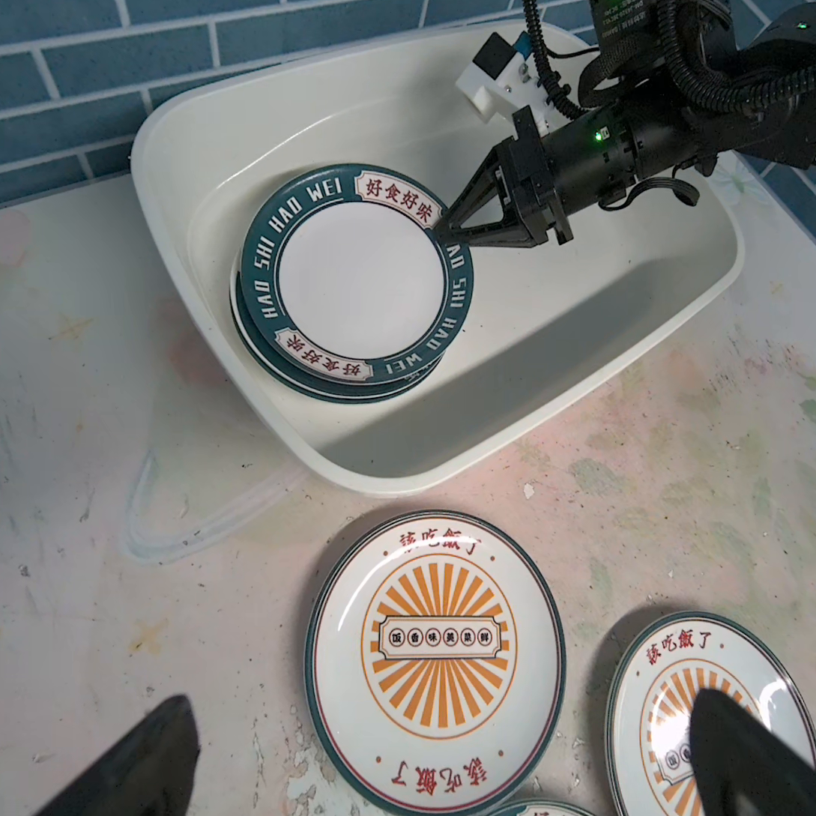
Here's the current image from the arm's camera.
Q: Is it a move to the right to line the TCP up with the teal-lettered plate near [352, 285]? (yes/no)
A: no
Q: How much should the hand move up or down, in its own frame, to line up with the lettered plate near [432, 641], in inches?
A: Shift 8.1 inches down.
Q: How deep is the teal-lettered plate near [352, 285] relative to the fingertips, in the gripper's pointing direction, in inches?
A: The teal-lettered plate near [352, 285] is 13.6 inches ahead.
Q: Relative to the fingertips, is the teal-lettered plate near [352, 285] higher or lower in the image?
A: In the image, the teal-lettered plate near [352, 285] appears higher than the fingertips.
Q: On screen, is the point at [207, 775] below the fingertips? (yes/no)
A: Yes.
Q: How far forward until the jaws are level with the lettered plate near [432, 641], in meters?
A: Around 0.184 meters to go.
